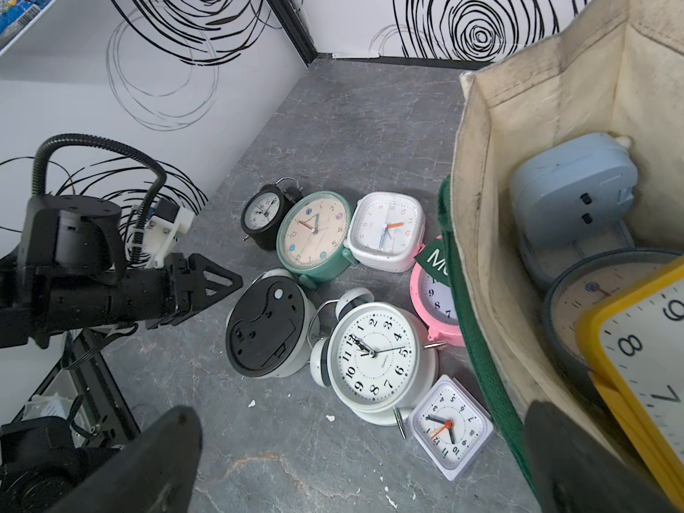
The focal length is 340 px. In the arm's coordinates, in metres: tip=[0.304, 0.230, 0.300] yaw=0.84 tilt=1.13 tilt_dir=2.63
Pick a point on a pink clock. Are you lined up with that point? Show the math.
Pink clock: pixel (431, 295)
Where the gripper would land if it went straight down: (493, 467)
Error right in the picture ≈ -0.033 m
Error up in the picture ≈ 0.149 m
Picture right, in the arm's axes = (cos(yaw), sin(yaw)) = (cos(0.84), sin(0.84)) = (0.667, 0.745)
Picture up, in the arm's axes = (-sin(yaw), cos(yaw)) = (-0.745, 0.667)
Move = error right × picture right + error up × picture up = -0.033 × (0.667, 0.745) + 0.149 × (-0.745, 0.667) = (-0.133, 0.075) m
Target = tip + move = (0.304, 0.230) + (-0.133, 0.075) = (0.171, 0.305) m
Length of the move = √((-0.133)² + 0.075²) = 0.153 m
Lined up (within 0.02 m)? 0.153 ≥ 0.02, so no
